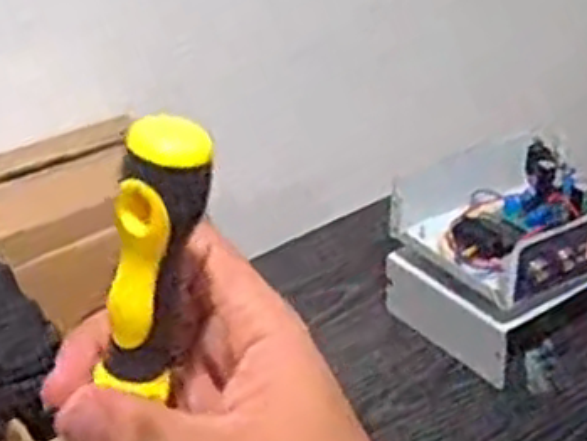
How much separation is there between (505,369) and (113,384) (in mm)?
519

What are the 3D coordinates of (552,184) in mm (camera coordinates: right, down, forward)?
(220, -31, 863)

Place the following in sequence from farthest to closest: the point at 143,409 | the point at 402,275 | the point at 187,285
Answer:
the point at 402,275 > the point at 187,285 > the point at 143,409

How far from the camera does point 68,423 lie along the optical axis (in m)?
0.31

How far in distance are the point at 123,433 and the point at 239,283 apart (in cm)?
7.2

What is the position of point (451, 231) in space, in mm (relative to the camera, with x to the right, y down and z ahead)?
(130, 9, 835)

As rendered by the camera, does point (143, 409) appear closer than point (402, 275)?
Yes

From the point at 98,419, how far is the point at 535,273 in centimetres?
51.6

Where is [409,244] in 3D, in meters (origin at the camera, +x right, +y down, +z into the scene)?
(0.096, 0.020, 0.846)

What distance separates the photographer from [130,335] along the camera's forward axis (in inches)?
12.89

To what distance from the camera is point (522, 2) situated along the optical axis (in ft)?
6.98

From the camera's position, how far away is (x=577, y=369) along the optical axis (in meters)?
0.81

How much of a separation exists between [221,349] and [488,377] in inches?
19.33

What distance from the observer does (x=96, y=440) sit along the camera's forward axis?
314 millimetres

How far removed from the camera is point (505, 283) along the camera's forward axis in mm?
763

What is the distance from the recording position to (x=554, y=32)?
7.060 ft

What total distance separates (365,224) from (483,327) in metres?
0.14

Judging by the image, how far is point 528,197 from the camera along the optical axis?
884 mm

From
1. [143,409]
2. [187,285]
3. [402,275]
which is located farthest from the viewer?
[402,275]

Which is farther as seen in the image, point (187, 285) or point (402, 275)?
point (402, 275)

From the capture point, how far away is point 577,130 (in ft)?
7.38

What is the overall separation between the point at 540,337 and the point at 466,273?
0.363 feet
